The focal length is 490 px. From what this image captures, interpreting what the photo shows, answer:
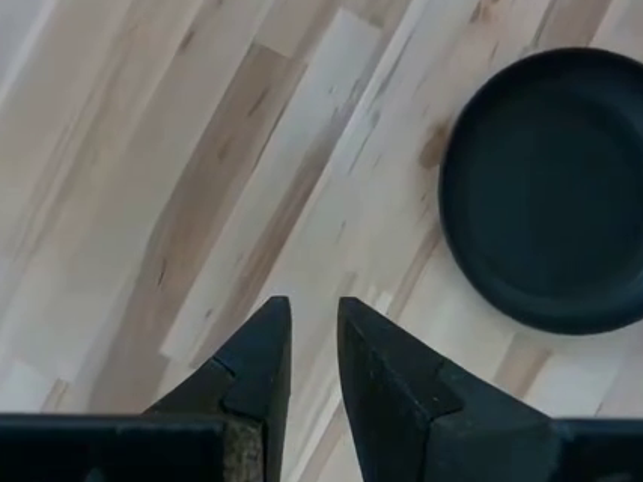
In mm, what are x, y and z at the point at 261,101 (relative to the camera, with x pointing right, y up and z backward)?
(-44, 100, -345)

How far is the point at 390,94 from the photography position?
358 mm

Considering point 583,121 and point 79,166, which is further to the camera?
point 583,121

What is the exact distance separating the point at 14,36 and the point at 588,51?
399mm

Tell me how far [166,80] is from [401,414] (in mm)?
323

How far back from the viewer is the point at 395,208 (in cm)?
36.0

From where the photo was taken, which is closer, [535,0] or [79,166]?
[79,166]

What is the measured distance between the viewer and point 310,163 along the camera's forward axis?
0.351 meters

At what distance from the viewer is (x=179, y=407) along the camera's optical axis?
0.060 meters

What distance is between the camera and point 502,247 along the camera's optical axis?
1.193ft

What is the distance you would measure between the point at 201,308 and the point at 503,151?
245 mm

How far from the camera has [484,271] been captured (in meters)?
0.352

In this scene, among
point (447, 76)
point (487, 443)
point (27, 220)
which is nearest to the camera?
point (487, 443)

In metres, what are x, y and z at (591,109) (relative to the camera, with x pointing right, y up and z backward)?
(0.195, 0.096, -0.371)

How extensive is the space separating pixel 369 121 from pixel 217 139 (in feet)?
0.362

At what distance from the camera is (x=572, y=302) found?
1.193 feet

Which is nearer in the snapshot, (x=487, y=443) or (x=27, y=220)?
(x=487, y=443)

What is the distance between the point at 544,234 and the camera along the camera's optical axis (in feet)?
1.213

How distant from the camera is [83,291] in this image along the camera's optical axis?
330mm

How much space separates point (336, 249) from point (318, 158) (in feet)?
0.217

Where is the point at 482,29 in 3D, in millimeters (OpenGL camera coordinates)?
(117, 155, -367)

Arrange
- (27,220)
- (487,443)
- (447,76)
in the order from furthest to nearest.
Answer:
(447,76), (27,220), (487,443)

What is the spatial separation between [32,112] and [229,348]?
0.327 metres
